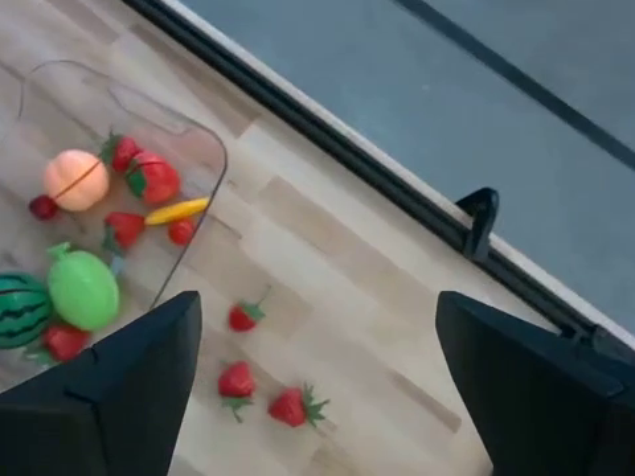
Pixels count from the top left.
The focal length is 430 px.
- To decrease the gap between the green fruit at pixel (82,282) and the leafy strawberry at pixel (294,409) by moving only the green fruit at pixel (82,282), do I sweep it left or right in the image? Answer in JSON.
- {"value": "right"}
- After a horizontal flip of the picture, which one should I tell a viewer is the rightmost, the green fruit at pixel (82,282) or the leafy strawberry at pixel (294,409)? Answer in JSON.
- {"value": "the green fruit"}
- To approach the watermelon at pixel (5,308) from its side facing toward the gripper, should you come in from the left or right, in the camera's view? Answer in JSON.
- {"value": "right"}
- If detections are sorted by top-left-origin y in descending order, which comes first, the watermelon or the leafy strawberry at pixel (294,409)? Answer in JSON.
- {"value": "the leafy strawberry"}
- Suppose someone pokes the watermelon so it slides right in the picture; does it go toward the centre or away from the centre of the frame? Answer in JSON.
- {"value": "toward the centre"}
